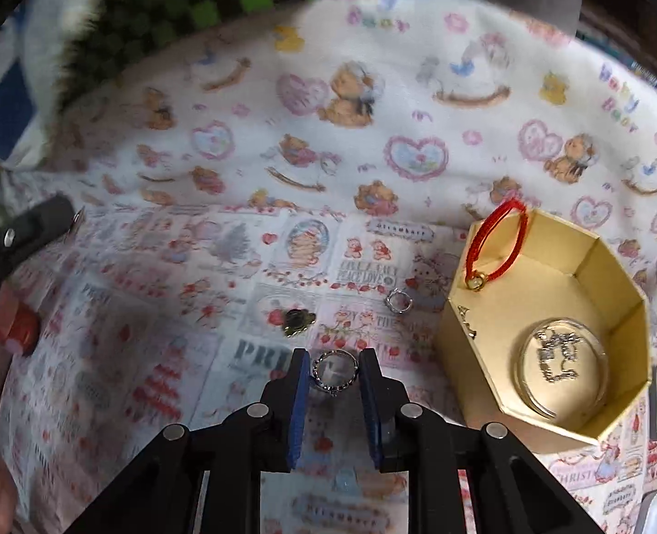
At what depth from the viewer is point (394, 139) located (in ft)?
0.460

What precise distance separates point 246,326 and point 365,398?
84 mm

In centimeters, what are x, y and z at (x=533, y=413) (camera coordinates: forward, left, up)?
(9.4, -9.9, -6.9)

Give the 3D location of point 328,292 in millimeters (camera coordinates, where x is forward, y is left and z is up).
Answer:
(158, 0, -15)

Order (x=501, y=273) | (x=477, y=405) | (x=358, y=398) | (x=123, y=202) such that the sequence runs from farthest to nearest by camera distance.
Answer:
1. (x=123, y=202)
2. (x=501, y=273)
3. (x=358, y=398)
4. (x=477, y=405)

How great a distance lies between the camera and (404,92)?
116 millimetres

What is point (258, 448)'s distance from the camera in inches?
2.55

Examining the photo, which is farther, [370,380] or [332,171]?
[332,171]

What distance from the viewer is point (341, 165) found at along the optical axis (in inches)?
6.45

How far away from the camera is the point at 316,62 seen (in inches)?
4.40

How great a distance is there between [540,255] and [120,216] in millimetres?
378

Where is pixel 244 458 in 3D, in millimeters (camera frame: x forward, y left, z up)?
(55, 21, -47)

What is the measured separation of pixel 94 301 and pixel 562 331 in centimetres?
33.4

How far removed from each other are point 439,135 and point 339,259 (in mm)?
93

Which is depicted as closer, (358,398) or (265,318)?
(358,398)

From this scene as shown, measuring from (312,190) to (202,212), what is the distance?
0.096m

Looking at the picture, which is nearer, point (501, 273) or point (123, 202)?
point (501, 273)

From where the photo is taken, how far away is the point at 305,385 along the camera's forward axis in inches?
3.81

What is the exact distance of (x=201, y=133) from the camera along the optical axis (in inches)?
6.33

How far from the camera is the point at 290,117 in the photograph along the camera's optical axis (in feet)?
0.469

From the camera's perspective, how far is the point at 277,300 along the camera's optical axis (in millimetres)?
159

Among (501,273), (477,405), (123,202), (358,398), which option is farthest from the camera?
(123,202)

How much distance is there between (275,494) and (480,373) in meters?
0.102
